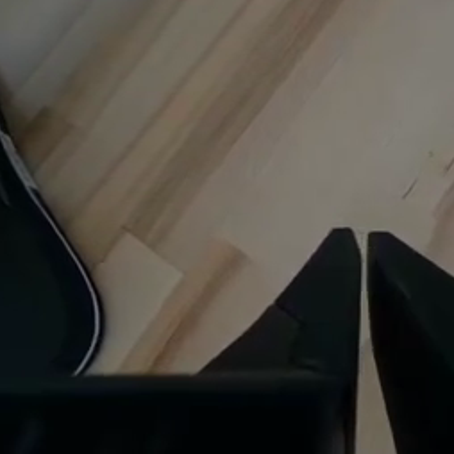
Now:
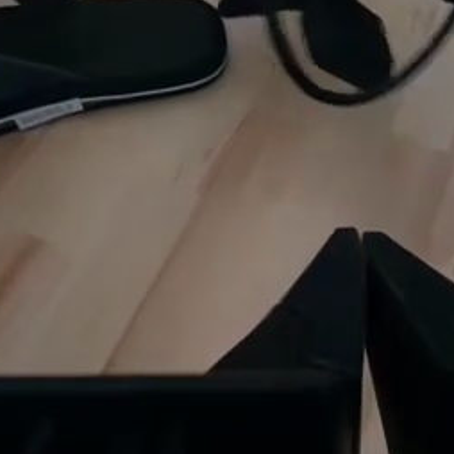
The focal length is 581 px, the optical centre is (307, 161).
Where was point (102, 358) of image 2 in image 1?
hidden
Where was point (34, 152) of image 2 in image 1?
[238, 140]
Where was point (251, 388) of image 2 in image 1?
on the gripper
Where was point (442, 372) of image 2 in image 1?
on the gripper
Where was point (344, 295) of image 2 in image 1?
on the gripper
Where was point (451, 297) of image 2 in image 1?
on the gripper
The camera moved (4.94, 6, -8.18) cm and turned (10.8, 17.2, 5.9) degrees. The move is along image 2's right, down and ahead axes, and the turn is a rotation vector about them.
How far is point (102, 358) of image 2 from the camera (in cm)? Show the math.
Same point in image 1: hidden, so can't triangulate
Depth ≈ 31.0 cm
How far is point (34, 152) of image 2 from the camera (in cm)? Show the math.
Same point in image 1: (238, 140)
Lens distortion: small
Corrected for the turn = (238, 140) rotated by (-10.8, -17.2, -5.9) degrees = (50, 272)
Shift in y = 272 - 152 = 120 px
Pixels from centre = 272 - 161 = 111 px
Depth = (focal length * move down - pixels from centre * move ahead) / shift = (581 * 6 - 111 * (-8.18)) / 120 = (3486 - (-907.98)) / 120 = 4393.98 / 120 = 36.6 cm
